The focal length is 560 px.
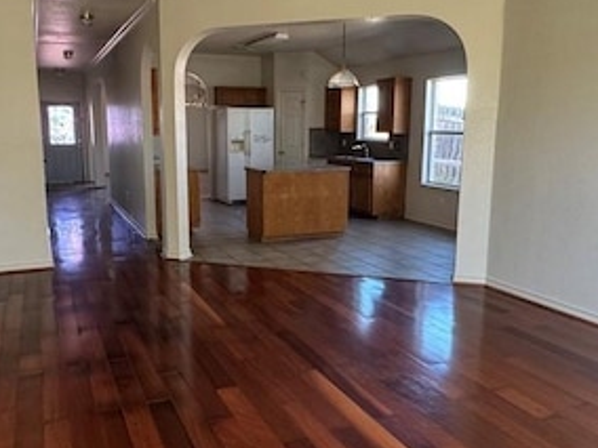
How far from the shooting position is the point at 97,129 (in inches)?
465

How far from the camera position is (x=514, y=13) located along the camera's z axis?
14.5 feet

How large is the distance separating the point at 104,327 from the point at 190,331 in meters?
0.60

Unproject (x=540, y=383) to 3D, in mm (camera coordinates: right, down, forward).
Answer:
(1244, 834, 3008)

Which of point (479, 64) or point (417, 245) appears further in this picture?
point (417, 245)

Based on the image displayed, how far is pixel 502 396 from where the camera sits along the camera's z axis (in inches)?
112

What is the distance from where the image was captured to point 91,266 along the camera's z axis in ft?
17.5

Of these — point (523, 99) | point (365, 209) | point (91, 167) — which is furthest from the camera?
point (91, 167)

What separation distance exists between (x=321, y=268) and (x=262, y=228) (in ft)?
4.50

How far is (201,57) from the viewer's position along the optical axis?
372 inches

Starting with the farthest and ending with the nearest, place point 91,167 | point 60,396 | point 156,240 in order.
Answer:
point 91,167
point 156,240
point 60,396

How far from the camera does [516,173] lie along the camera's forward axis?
4551mm

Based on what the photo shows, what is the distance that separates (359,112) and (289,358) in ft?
22.0

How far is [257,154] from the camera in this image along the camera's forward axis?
9604 millimetres

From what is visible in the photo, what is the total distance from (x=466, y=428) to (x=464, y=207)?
268 cm

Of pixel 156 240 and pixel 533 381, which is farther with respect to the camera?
pixel 156 240

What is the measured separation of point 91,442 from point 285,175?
4498 millimetres

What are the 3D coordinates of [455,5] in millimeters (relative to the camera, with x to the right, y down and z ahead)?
(1247, -1777, 4591)

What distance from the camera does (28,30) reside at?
478 cm

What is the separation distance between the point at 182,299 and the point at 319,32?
4.78 m

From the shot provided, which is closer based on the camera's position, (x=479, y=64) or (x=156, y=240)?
(x=479, y=64)

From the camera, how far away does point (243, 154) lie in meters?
9.52

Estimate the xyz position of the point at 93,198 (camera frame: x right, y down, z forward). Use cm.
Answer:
(-404, -50, 1055)
